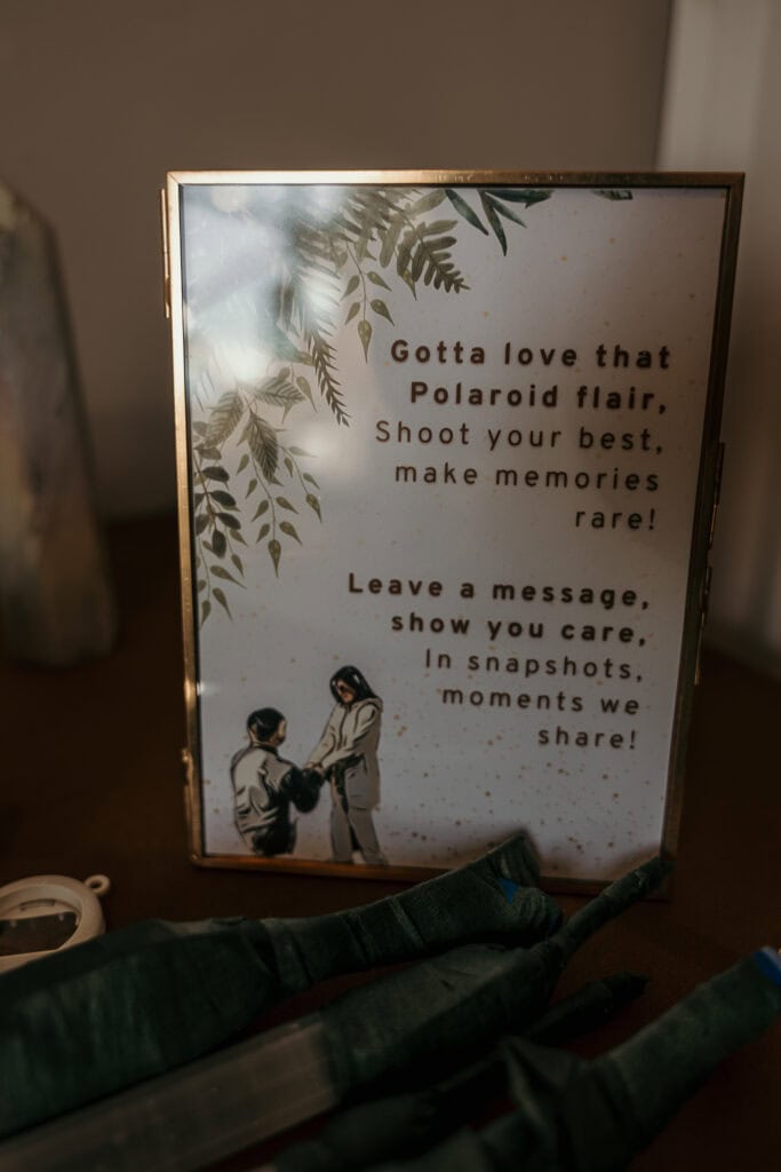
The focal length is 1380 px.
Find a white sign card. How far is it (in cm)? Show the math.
Position in the image: (443, 513)
Edges: (413, 870), (472, 179)
Span in pixels = √((472 - 413)² + (870 - 179)²) = 694 px
Actual span ≈ 18.6 cm
Distance = focal length · actual span / span in pixels = 1380 · 18.6 / 694 = 37.0 cm
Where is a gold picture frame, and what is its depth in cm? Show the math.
Position in the image: (385, 270)
Edges: (455, 862), (485, 176)
Span in pixels = √((485 - 455)² + (862 - 176)²) = 687 px
Actual span ≈ 17.6 cm
Distance = focal length · actual span / span in pixels = 1380 · 17.6 / 687 = 35.4 cm
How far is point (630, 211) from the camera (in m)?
0.344
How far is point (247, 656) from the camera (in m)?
0.388
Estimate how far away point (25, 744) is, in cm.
46.9
